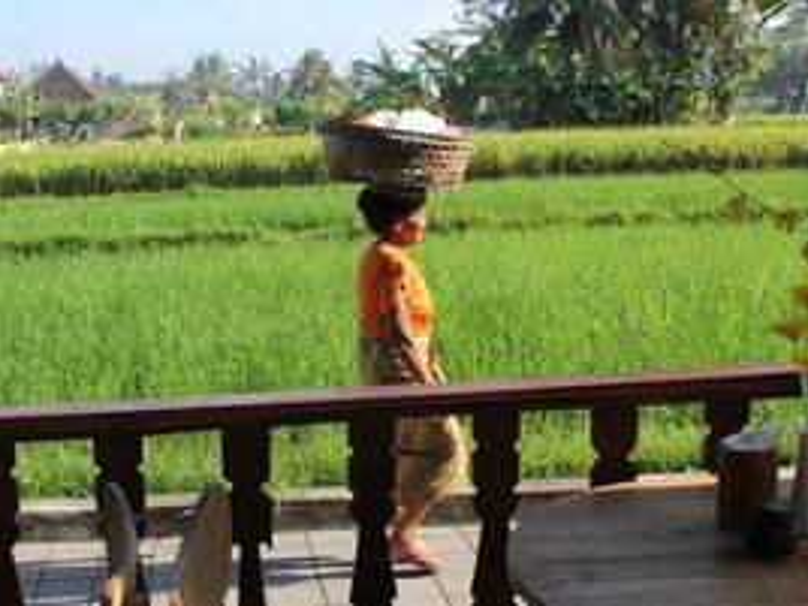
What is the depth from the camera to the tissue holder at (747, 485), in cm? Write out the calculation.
Edge pixels: (745, 428), (742, 532)
Physical size across the line of sight: about 13.5 cm
Apparent size = sqrt((745 - 742)^2 + (532 - 428)^2) = 104 px
Focal length: about 1380 px
Depth = focal length * physical size / apparent size = 1380 * 13.5 / 104 = 179.1 cm
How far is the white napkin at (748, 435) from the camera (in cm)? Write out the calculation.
Edge pixels: (720, 443), (782, 434)
Physical size across the line of sight: about 8.1 cm
Apparent size = sqrt((782 - 720)^2 + (443 - 434)^2) = 63 px
Depth = focal length * physical size / apparent size = 1380 * 8.1 / 63 = 177.4 cm
